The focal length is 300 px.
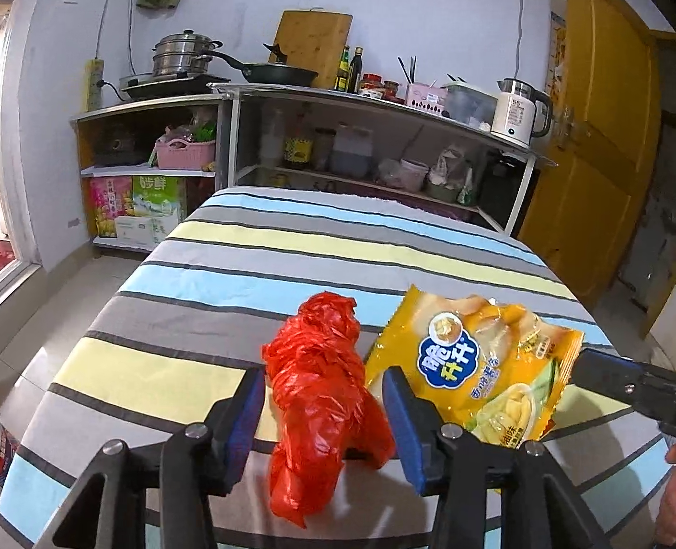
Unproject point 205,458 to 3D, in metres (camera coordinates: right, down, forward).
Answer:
(-0.035, 0.049, 0.062)

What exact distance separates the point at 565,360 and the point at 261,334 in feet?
0.657

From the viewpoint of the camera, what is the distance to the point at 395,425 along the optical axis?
9.3 cm

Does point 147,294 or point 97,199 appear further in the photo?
point 97,199

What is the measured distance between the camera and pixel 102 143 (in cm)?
84.3

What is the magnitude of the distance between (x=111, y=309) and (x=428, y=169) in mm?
1223

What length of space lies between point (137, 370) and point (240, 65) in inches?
39.47

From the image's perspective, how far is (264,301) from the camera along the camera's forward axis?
22.5 cm

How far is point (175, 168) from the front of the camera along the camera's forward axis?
83.8cm

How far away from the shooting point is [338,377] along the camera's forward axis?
12.4cm

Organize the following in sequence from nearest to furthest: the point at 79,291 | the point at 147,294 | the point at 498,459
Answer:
the point at 498,459, the point at 147,294, the point at 79,291

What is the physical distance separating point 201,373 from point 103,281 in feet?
3.809

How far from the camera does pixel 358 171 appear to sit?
1.147m

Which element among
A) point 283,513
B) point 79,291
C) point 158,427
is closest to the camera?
point 283,513

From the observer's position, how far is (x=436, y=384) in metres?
0.155

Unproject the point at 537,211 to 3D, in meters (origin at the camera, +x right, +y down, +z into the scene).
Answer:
(0.800, -0.268, 0.968)

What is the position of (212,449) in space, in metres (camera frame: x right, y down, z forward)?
(-0.034, 0.047, 0.064)

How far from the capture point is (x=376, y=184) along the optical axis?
1.142 meters

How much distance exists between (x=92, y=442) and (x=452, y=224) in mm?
533

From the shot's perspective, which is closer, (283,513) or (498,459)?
(498,459)

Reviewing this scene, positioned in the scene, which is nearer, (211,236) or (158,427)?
(158,427)

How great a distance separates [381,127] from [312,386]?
1.278 metres

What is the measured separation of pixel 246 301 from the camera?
22.1 cm
